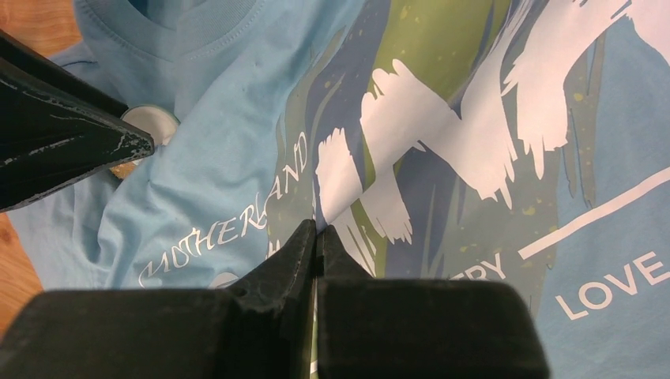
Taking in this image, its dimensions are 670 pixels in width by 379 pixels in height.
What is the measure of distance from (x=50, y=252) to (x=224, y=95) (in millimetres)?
176

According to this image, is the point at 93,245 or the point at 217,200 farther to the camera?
the point at 93,245

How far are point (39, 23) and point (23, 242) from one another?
162 millimetres

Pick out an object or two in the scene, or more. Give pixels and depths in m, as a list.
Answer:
- disc [149,120]: 0.203 m
- printed chest [442,134]: 0.161 m

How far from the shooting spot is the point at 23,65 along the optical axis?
16.0 centimetres

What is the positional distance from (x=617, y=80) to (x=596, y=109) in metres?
0.013

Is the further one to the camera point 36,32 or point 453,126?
point 36,32

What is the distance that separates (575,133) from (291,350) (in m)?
0.151

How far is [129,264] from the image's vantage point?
0.704 feet

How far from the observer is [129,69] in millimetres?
209

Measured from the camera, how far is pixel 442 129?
157mm

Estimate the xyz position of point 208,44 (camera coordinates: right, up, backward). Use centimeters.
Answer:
(-6.9, 8.0, -18.9)

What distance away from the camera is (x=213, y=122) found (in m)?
0.188

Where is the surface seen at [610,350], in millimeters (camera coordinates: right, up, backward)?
(124, -73, -149)

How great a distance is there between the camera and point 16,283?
28.4 centimetres

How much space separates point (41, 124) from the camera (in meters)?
0.145

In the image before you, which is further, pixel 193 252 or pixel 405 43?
pixel 193 252

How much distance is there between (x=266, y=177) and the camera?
0.185 meters
